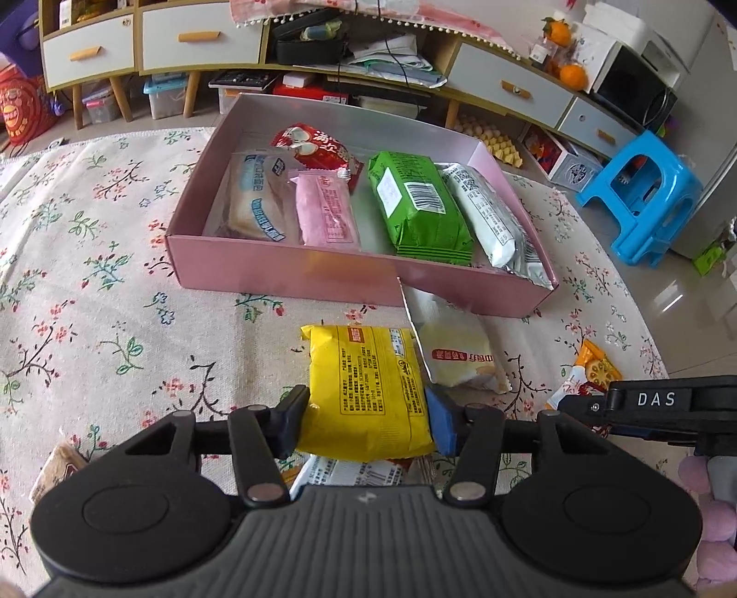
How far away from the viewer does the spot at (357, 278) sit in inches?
Approx. 7.6 in
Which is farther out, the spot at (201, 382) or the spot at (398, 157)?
The spot at (398, 157)
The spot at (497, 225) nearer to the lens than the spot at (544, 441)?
No
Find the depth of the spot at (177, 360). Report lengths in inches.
Approx. 6.4 in
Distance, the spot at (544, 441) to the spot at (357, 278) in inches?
Approx. 5.4 in
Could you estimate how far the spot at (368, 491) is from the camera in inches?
Approx. 2.4 in
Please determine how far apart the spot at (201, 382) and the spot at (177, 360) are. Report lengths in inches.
Approx. 0.8 in
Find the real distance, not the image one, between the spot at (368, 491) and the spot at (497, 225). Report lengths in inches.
Approx. 7.8 in
